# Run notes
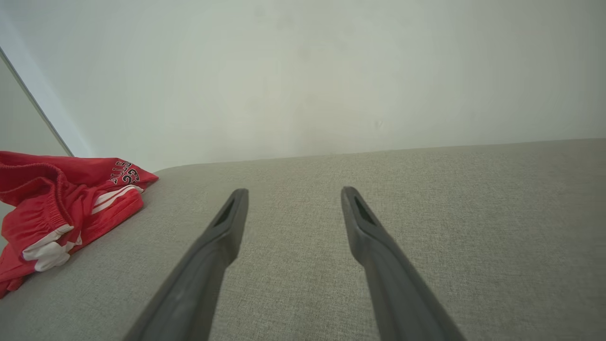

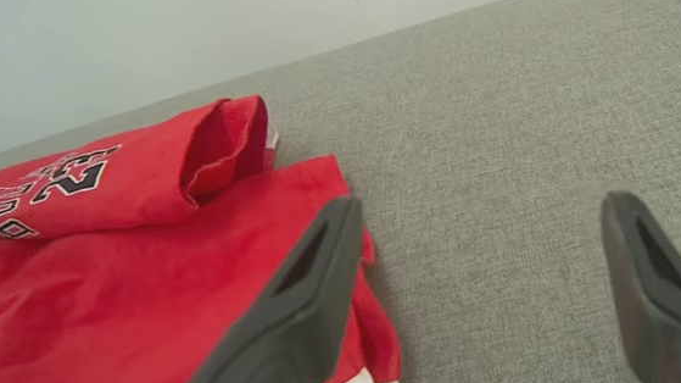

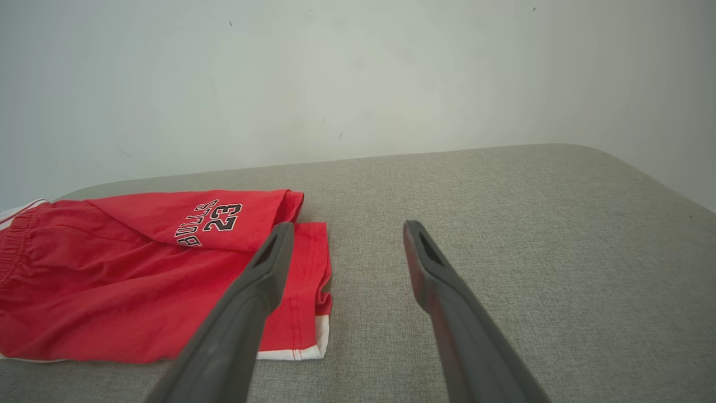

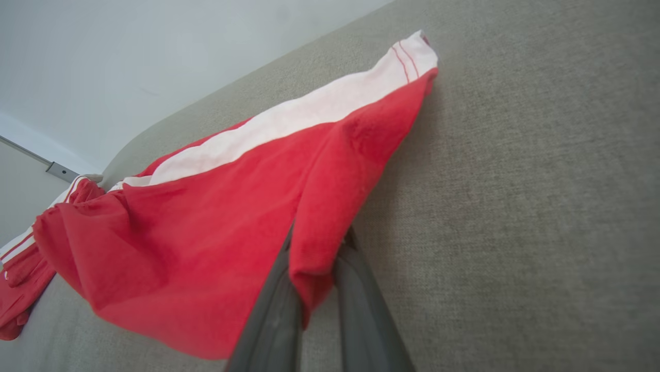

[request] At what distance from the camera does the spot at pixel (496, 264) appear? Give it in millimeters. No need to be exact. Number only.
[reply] 82
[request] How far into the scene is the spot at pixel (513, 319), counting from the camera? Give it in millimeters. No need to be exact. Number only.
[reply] 74
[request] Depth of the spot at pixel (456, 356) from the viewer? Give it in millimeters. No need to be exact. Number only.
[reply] 77
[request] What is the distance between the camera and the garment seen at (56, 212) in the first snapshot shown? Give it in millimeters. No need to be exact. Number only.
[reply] 301
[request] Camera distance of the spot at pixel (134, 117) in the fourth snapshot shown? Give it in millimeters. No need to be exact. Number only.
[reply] 624
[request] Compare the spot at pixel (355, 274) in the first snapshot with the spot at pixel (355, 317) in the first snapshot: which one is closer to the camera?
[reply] spot at pixel (355, 317) in the first snapshot
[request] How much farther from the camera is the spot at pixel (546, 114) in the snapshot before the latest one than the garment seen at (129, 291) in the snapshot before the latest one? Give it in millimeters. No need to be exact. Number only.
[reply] 318
